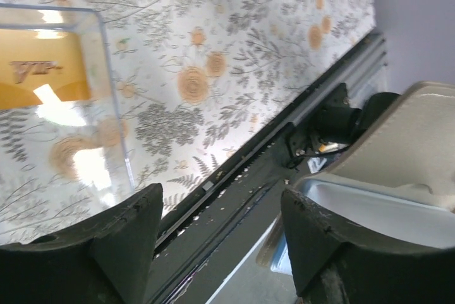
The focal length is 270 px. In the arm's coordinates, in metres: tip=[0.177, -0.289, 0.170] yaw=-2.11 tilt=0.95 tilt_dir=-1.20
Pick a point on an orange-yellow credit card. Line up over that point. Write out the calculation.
Orange-yellow credit card: pixel (18, 76)
Going straight down, the gripper lands at: (115, 152)
Offset right in the image ≈ -0.074 m
Offset up in the image ≈ 0.067 m
Image right, in the arm's axes = (cos(yaw), sin(yaw)) = (cos(-2.11), sin(-2.11)) = (-0.513, -0.858)
Image up, in the arm's axes = (-sin(yaw), cos(yaw)) = (0.858, -0.513)
Move = offset right * image right + offset up * image up = -0.074 * (-0.513, -0.858) + 0.067 * (0.858, -0.513) = (0.095, 0.029) m
Goal = tip + move = (0.177, -0.289) + (0.095, 0.029) = (0.272, -0.260) m
Length of the move = sqrt(0.095^2 + 0.029^2) = 0.099 m
Lined up before moving (within 0.02 m)? 0.099 >= 0.02, so no
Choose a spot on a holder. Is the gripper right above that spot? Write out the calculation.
Holder: pixel (422, 145)
Going straight down, the gripper lands at: (115, 152)
Offset right in the image ≈ 0.049 m
Offset up in the image ≈ 0.028 m
Image right, in the arm's axes = (cos(yaw), sin(yaw)) = (cos(-2.11), sin(-2.11)) = (-0.513, -0.858)
Image up, in the arm's axes = (-sin(yaw), cos(yaw)) = (0.858, -0.513)
Move = offset right * image right + offset up * image up = 0.049 * (-0.513, -0.858) + 0.028 * (0.858, -0.513) = (-0.001, -0.056) m
Goal = tip + move = (0.177, -0.289) + (-0.001, -0.056) = (0.176, -0.345) m
Length of the move = sqrt((-0.001)^2 + (-0.056)^2) = 0.056 m
Lined up (within 0.02 m)? 0.056 >= 0.02, so no
